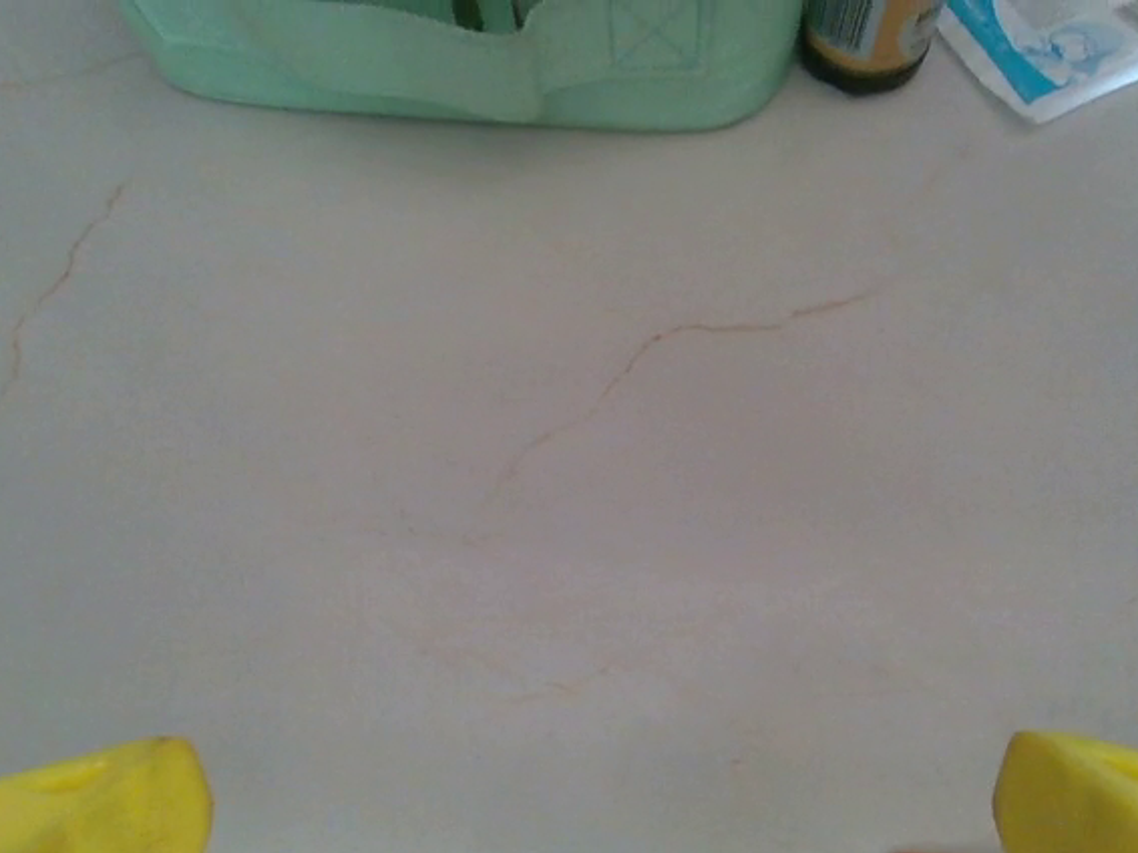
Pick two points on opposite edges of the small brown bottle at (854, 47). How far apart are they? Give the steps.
Actual size ≈ 4.2 cm
Edge pixels: (799, 47), (927, 47)
Size in pixels = 927 - 799 = 128 px
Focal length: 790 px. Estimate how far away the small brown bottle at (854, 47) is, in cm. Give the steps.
Distance from the camera = focal length * actual size / size in pixels = 790 * 4.2 / 128 = 25.9 cm
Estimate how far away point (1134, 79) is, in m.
0.266
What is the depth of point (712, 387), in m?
0.244
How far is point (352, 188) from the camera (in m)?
0.281
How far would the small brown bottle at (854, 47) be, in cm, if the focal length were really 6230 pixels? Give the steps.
Distance from the camera = focal length * actual size / size in pixels = 6230 * 4.2 / 128 = 204.4 cm
